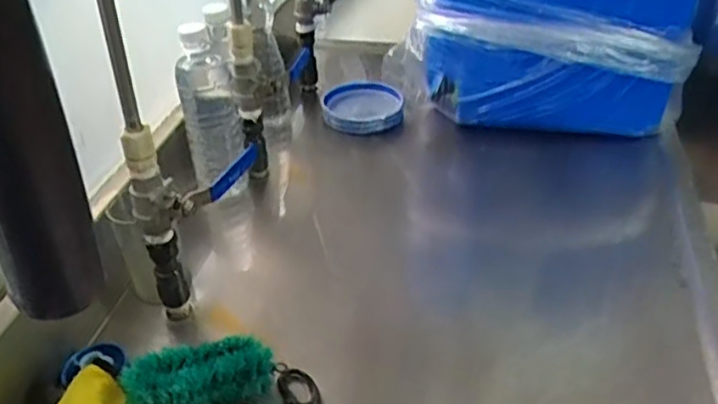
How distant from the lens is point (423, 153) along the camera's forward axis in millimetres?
972

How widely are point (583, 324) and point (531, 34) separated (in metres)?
0.358

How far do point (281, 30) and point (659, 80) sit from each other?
0.634 meters

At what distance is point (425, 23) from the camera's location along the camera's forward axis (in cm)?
87.7

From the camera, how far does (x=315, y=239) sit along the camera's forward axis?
1.072 meters

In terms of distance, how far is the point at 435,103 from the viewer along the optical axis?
939 mm

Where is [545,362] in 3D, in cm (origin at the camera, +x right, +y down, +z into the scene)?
(17.2, 14.9, 61.9)

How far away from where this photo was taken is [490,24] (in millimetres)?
825

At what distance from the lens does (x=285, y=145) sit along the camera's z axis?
3.207 feet

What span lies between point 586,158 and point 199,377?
61.7 centimetres

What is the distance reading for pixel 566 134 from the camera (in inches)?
36.21

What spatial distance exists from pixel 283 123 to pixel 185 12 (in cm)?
31.8

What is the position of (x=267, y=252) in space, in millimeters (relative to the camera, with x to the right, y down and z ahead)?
(-124, 69, 902)

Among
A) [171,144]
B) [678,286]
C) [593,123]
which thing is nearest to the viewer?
[678,286]

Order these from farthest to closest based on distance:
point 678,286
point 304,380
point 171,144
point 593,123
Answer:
point 593,123
point 171,144
point 678,286
point 304,380

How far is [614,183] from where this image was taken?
0.925 metres

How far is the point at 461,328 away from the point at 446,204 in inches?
12.96

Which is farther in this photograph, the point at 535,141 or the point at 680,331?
the point at 535,141

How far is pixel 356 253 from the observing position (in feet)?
3.524

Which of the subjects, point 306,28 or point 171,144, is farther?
point 306,28

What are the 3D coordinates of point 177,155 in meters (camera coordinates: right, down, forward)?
(-0.217, -0.055, 0.793)

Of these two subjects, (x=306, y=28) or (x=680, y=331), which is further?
(x=306, y=28)

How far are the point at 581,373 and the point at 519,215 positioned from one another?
14.99 inches
